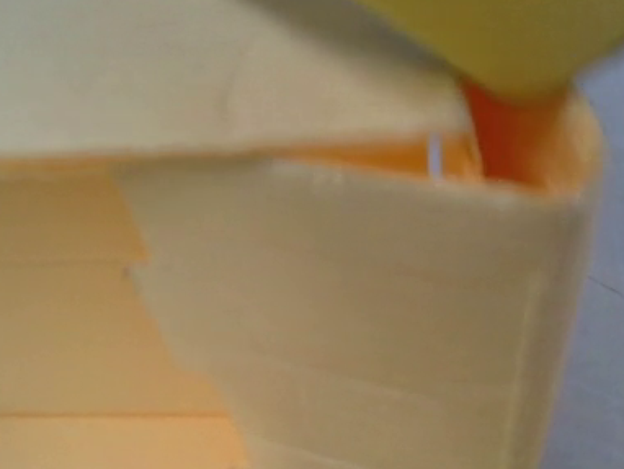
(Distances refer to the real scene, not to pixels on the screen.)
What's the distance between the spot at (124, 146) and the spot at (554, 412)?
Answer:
About 4.5 in.
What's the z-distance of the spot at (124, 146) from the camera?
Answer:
About 2.3 in.
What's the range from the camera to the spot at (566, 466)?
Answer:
About 5.0 in.
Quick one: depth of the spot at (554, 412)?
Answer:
About 5.3 in.
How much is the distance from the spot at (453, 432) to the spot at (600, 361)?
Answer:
About 3.4 in.
